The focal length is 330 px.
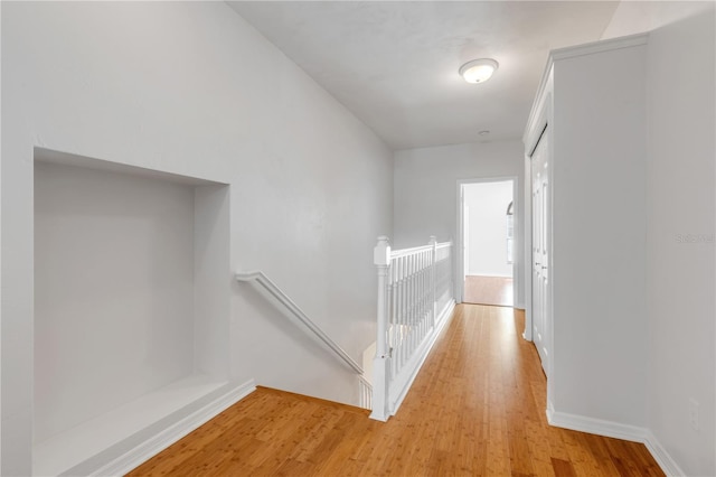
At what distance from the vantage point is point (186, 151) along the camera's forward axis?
1974mm

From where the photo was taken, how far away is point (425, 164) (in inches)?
233

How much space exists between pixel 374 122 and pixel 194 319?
344 cm

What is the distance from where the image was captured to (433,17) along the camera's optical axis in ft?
7.73

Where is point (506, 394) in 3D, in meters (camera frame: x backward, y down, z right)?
(-2.43, 1.14, 1.08)

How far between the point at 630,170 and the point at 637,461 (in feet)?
4.90

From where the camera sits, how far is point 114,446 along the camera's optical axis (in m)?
1.58

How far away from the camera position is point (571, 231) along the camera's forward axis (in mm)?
1938

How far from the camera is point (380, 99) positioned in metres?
3.81

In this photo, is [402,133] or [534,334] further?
[402,133]

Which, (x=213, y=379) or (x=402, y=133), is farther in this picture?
(x=402, y=133)

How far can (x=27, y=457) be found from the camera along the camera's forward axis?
1.30 meters

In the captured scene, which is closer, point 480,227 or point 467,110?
point 467,110

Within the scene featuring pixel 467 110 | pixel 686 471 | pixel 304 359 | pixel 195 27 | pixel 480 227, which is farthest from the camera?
pixel 480 227

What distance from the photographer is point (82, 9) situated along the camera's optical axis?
1468 millimetres

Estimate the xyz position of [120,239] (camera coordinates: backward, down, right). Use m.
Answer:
(-1.92, 0.00, -1.37)

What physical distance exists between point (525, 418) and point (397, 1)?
2815 millimetres

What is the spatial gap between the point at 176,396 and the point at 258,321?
71 cm

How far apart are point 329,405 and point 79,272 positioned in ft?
5.42

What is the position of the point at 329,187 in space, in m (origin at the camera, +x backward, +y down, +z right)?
(-3.68, -0.56, -0.32)

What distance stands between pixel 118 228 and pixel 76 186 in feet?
0.97

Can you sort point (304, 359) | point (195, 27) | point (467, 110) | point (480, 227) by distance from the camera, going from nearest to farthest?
point (195, 27) < point (304, 359) < point (467, 110) < point (480, 227)

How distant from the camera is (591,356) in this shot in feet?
6.23
